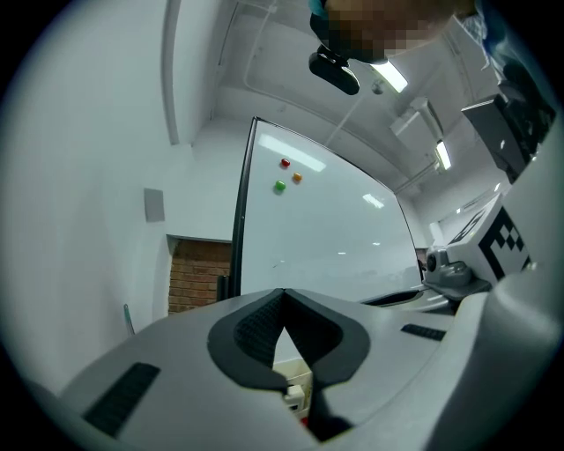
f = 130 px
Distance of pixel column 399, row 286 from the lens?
46 cm from the camera.
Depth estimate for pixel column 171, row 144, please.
81 cm.
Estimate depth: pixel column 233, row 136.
Around 135 cm.
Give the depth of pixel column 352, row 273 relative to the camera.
Somewhere near 34 cm.
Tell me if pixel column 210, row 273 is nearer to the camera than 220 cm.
Yes
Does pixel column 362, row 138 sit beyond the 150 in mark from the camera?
No
